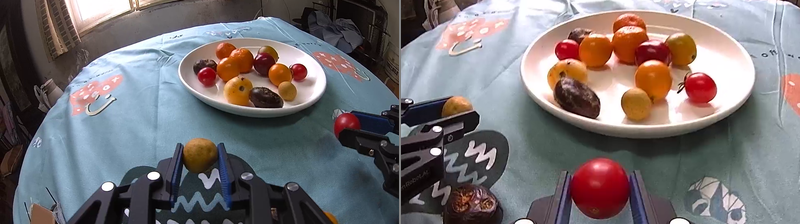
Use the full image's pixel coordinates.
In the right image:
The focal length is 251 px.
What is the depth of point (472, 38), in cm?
38.6
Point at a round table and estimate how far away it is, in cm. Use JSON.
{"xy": [789, 215], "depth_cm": 12.7}
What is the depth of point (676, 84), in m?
0.255
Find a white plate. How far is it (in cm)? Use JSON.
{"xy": [736, 98], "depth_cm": 19.7}
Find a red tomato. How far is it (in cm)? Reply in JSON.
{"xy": [600, 188], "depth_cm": 10.8}
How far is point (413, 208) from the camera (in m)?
0.158
